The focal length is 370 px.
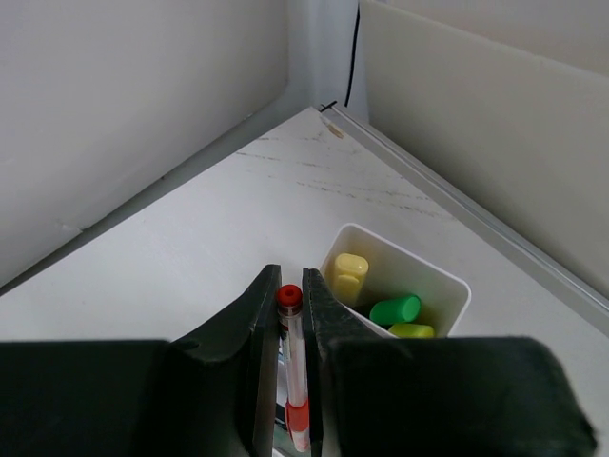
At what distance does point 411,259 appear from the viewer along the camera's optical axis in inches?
9.81

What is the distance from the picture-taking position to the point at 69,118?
376mm

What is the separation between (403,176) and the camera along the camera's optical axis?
1.485 feet

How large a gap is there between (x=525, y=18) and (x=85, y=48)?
391mm

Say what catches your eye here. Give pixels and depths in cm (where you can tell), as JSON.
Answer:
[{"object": "red cap", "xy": [298, 417]}, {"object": "metal rail", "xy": [476, 219], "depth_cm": 43.0}, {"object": "white box", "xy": [453, 285], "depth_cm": 24.1}]

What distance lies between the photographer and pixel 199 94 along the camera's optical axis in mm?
476

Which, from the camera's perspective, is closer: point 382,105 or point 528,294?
point 528,294

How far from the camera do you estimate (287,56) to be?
551mm

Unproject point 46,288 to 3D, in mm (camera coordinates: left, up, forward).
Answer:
(269, -57, 380)

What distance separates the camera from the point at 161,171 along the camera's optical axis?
505 millimetres

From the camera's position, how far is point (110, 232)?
0.413 m

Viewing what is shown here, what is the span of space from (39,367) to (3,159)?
1.406 ft

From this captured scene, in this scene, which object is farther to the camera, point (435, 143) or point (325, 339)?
point (435, 143)

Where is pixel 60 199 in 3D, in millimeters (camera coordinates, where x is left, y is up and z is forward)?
(283, 39, 422)

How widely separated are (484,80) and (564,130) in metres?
0.088

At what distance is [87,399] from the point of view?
0.031 metres

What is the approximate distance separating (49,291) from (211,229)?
17.4 centimetres

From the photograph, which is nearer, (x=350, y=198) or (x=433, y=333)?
(x=433, y=333)
